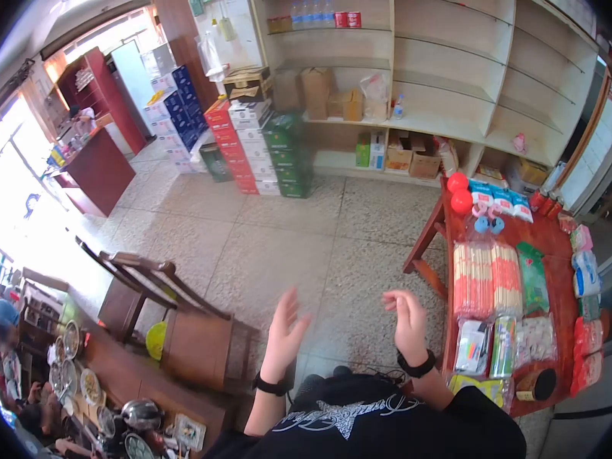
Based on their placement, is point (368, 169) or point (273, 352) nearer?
point (273, 352)

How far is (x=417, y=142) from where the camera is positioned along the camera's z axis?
5.309 ft

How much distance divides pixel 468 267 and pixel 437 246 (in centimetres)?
100.8

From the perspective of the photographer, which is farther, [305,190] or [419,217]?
[305,190]

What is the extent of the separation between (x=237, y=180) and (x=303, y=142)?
0.721 m

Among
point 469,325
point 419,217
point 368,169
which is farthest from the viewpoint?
point 368,169

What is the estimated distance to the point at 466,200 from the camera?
28.27 inches

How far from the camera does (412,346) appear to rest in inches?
12.43

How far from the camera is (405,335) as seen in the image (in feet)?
1.050

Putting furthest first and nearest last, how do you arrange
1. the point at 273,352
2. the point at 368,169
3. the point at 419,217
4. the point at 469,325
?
the point at 368,169 > the point at 419,217 > the point at 469,325 > the point at 273,352

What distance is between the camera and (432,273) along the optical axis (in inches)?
51.00

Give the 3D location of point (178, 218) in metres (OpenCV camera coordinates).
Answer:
(-1.241, -0.106, 2.044)

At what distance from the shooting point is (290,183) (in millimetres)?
1815

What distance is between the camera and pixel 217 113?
1.361 meters

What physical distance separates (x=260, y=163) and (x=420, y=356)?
165.3 cm

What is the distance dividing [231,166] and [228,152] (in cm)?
15.7

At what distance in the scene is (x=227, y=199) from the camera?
81.30 inches

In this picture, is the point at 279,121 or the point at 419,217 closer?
the point at 279,121

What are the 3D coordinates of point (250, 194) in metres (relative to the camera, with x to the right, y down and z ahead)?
(-0.494, -0.313, 2.031)

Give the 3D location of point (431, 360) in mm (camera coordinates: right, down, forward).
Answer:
(214, 226, 316)

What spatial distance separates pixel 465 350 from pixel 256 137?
1.609 m

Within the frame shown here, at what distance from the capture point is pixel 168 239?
191.4 cm

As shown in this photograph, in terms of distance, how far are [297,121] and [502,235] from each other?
1.434 meters
